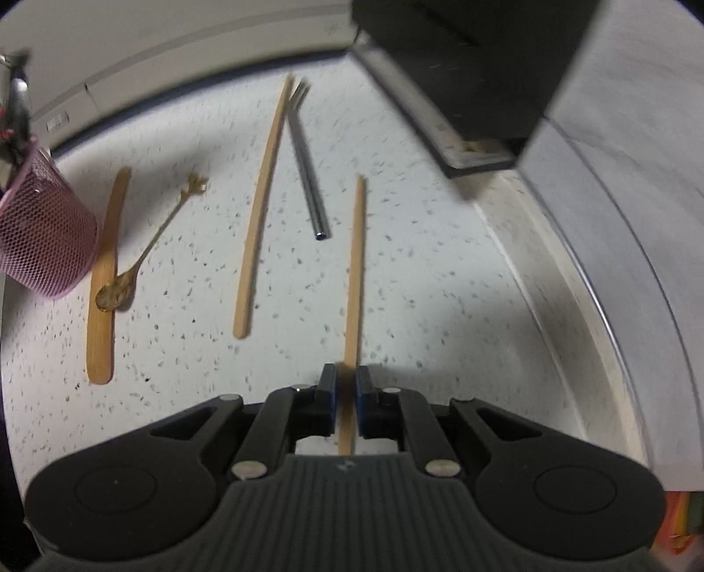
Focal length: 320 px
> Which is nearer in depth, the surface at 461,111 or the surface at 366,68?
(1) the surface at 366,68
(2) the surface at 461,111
2
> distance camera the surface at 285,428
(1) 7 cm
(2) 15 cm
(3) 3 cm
1
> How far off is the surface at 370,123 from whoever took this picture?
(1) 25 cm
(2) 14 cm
1
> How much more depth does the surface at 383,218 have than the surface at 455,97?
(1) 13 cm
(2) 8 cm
2
